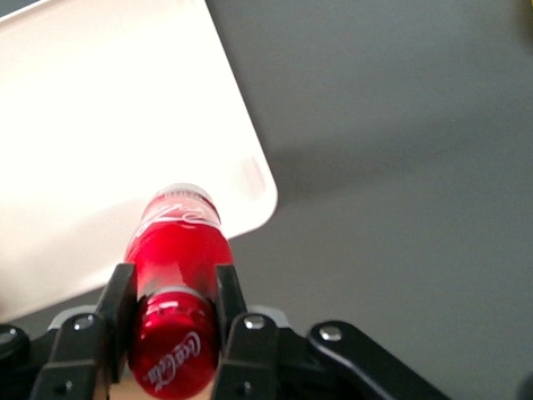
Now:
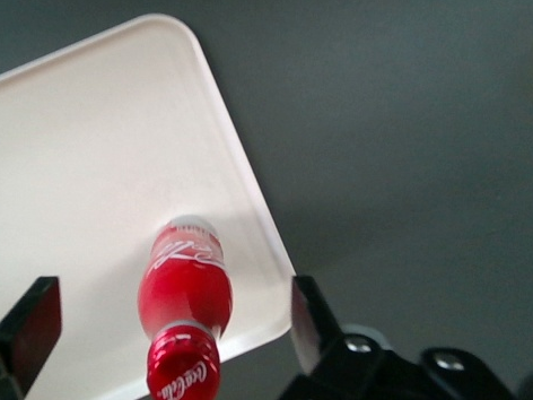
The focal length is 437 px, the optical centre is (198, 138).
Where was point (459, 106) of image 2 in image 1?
[427, 42]
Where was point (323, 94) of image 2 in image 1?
[306, 28]
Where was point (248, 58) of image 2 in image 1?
out of view
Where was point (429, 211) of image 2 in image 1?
[391, 133]
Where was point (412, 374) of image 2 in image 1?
on the gripper
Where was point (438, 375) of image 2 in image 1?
on the gripper
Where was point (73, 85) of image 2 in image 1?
[88, 16]
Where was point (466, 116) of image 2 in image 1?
[434, 51]
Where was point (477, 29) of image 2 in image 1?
out of view
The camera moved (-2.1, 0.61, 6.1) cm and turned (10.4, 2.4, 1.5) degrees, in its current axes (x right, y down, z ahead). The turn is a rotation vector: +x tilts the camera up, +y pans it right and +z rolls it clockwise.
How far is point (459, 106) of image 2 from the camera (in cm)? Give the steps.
In image 1: (427, 42)
Lens distortion: small
Without the rotation = (427, 42) rotated by (-10.4, -2.4, -1.5) degrees = (398, 118)
Parallax in x = 398 - 459 = -61 px
Pixels from centre = 398 - 198 = 200 px
Depth = (focal length * move right - pixels from centre * move ahead) / parallax = (437 * (-2.1) - 200 * 6.1) / (-61) = (-917.7 - 1220) / (-61) = -2137.7 / (-61) = 35.0 cm
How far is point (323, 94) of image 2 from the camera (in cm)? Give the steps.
In image 1: (306, 28)
Lens distortion: small
Without the rotation = (306, 28) rotated by (-10.4, -2.4, -1.5) degrees = (282, 108)
Parallax in x = 282 - 323 = -41 px
Pixels from centre = 282 - 198 = 84 px
Depth = (focal length * move right - pixels from centre * move ahead) / parallax = (437 * (-2.1) - 84 * 6.1) / (-41) = (-917.7 - 512.4) / (-41) = -1430.1 / (-41) = 34.9 cm
